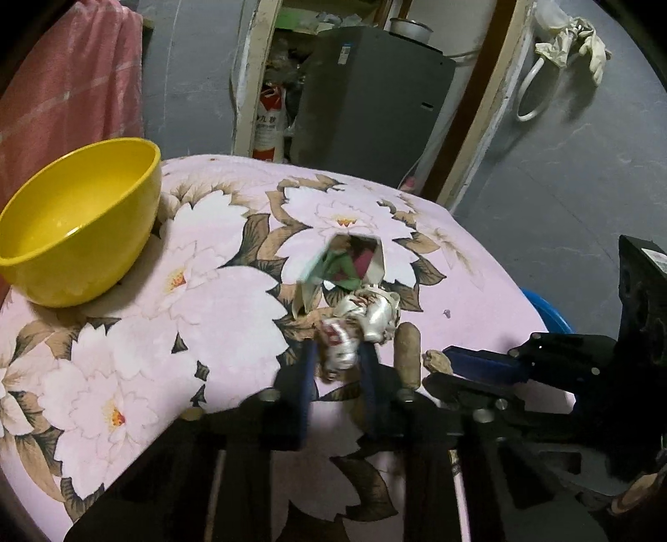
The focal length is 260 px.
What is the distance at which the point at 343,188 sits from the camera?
21.3cm

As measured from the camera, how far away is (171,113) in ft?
1.187

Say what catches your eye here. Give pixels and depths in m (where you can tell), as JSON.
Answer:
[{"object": "yellow bowl", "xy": [79, 225]}, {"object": "floral pink tablecloth", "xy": [217, 300], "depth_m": 0.133}, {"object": "green carton", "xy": [346, 267], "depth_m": 0.148}, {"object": "grey cabinet", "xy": [367, 96], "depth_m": 0.780}]

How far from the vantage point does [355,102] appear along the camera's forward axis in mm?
790

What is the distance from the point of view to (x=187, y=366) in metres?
0.109

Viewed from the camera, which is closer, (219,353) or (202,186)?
(219,353)

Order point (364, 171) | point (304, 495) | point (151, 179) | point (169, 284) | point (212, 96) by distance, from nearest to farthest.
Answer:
point (304, 495), point (151, 179), point (169, 284), point (212, 96), point (364, 171)

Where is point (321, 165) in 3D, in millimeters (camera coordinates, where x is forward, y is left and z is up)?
(1013, 59, 494)

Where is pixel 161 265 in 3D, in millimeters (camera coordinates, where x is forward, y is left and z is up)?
(136, 111, 10)

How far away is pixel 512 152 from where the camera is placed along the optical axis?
0.649 metres

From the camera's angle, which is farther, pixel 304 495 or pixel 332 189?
pixel 332 189

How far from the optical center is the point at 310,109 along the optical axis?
3.345 feet

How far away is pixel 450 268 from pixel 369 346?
111mm

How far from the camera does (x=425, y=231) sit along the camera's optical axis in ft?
0.672

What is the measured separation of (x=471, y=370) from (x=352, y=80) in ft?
3.186

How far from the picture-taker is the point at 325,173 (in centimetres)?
23.8

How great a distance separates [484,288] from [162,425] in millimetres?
236

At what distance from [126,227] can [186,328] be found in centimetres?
6.4
